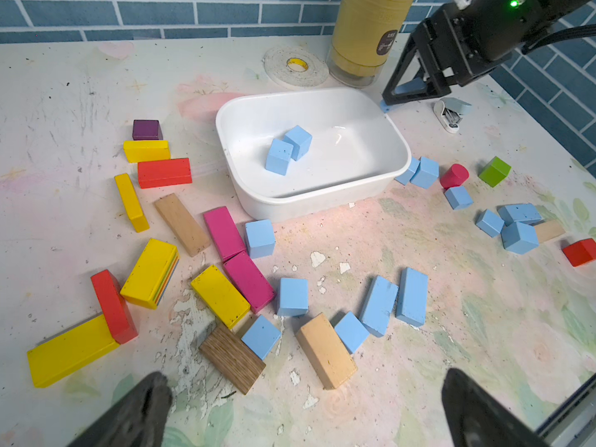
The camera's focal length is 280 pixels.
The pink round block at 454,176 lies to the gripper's right.
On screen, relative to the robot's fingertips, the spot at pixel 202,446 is lower.
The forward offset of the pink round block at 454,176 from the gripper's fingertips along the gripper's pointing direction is 344 mm.
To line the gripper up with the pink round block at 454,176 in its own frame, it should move 230 mm to the right and 57 mm down.
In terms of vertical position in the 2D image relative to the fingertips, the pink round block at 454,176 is further up.
